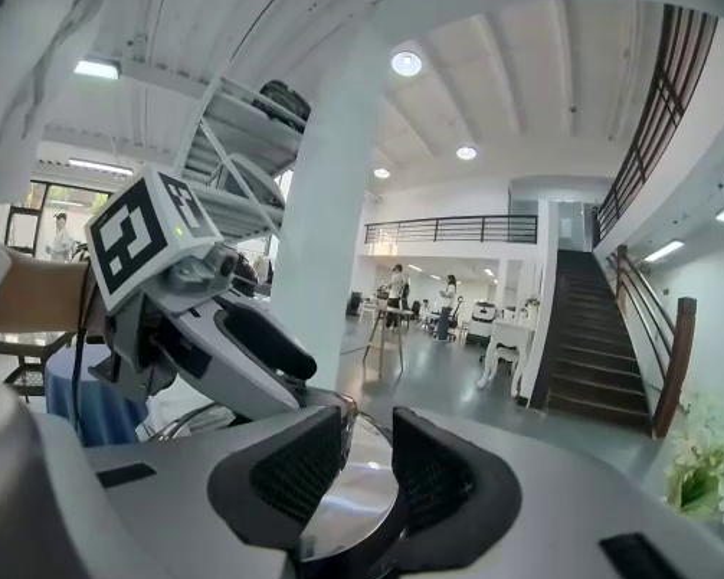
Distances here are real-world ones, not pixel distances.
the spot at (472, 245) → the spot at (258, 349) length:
21 feet
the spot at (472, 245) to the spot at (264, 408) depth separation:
18 feet
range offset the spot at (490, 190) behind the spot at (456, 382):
11 feet
